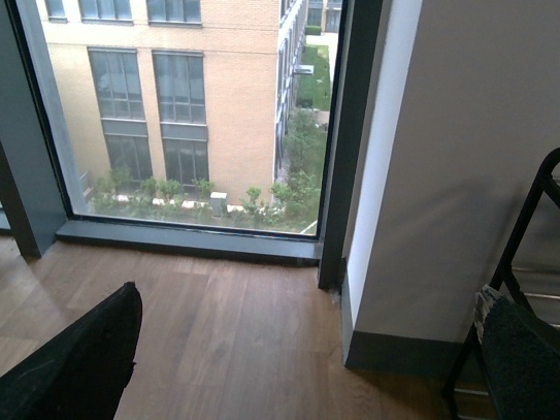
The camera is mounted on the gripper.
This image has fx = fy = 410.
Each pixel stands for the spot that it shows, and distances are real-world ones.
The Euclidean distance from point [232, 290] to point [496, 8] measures 79.2 centimetres.
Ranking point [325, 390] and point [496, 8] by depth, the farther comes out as point [325, 390].
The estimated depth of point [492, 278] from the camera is 62.9 centimetres.
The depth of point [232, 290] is 102.5 centimetres.
